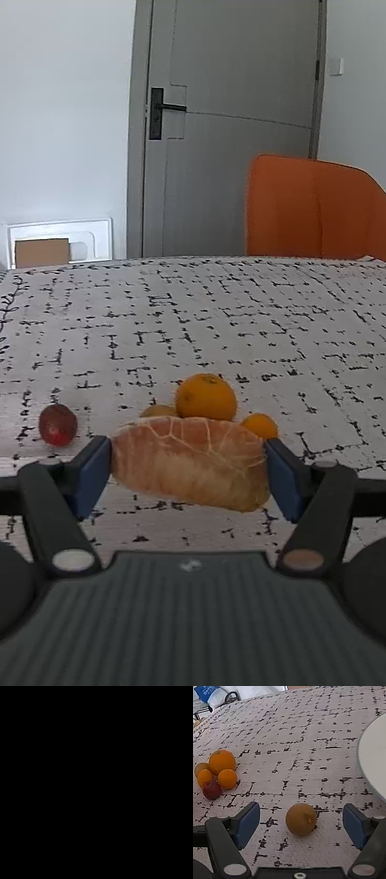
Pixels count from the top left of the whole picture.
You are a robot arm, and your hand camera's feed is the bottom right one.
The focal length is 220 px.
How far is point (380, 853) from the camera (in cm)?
6.4
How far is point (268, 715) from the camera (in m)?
0.439
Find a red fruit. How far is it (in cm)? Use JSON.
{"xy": [211, 789], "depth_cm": 24.4}
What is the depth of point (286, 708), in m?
0.442
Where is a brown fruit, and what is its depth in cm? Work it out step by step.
Pixel: (301, 819)
Edges: (285, 820), (316, 820)
Apparent span = 316 − 285 = 31 px
Actual span ≈ 2.6 cm
Depth = focal length × actual span ÷ apparent span = 220 × 2.6 ÷ 31 = 18.5 cm
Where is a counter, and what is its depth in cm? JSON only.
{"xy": [308, 725], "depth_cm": 34.0}
